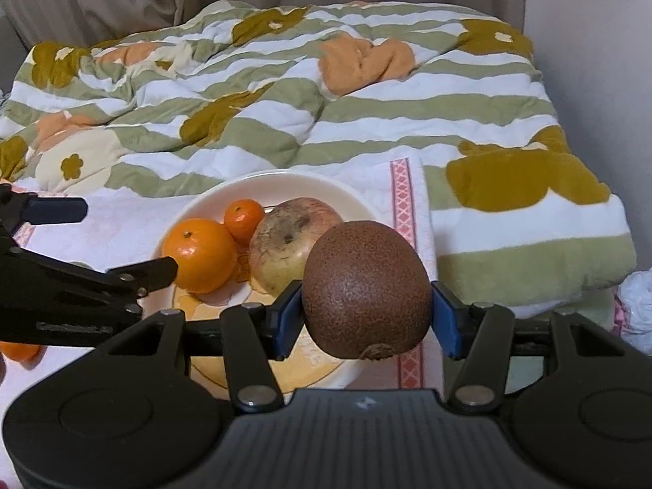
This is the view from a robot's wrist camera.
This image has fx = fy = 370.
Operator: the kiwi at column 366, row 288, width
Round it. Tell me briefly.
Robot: Around 2 inches, I'd say.
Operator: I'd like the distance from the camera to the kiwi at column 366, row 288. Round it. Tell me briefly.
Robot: Close to 5 inches.
